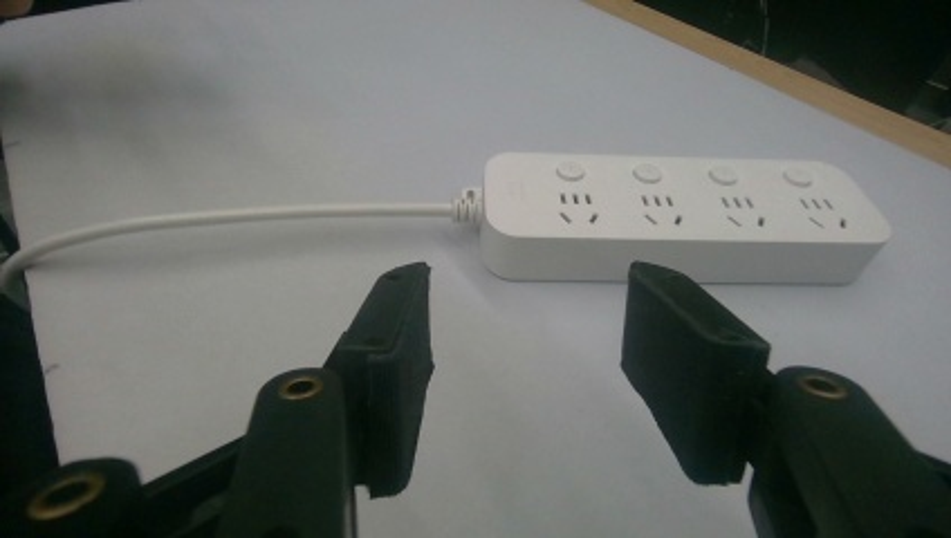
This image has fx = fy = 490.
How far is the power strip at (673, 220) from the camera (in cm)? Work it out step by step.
Real size ≈ 20.0 cm
Endpoints: (483, 215), (889, 226)
Apparent size = √((889 − 483)² + (226 − 215)²) = 406 px
Depth = focal length × real size ÷ apparent size = 490 × 20.0 ÷ 406 = 24.1 cm
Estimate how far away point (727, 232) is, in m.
0.23
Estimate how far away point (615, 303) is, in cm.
24.0
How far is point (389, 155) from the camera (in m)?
0.32
